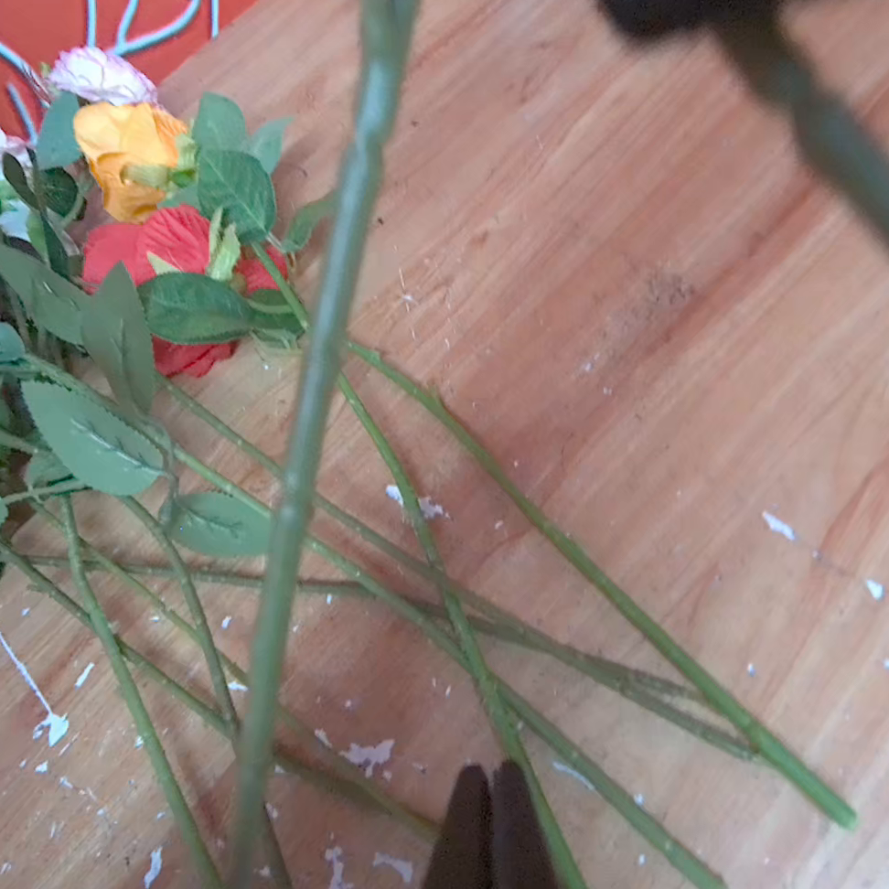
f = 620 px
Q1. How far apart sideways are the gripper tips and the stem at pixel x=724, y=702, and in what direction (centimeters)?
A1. Right by 7.6 centimeters.

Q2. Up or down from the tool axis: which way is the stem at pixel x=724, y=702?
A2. Down.

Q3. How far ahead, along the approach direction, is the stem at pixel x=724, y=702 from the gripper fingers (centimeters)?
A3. ~7.6 centimeters.

